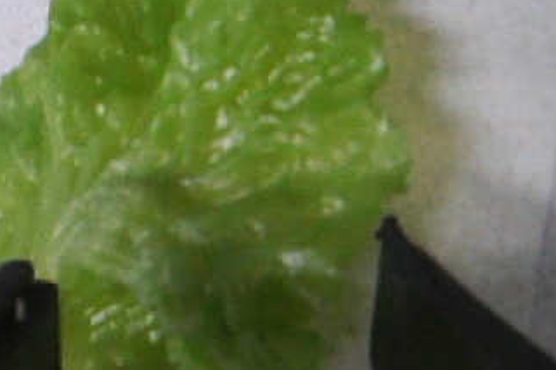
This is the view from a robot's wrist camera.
How much lateral travel brings the tool tip in line with the lettuce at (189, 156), in cm? Tell me briefly. For the lettuce: 0.4cm to the left.
how far till the fingertips are even with the lettuce
(in cm) Answer in a sentence. It's 4.2cm.
Teleop check: in the wrist view, should I jog up or down to line up with the lettuce, and how far, in cm? Tell me briefly. Just 0.4cm up.
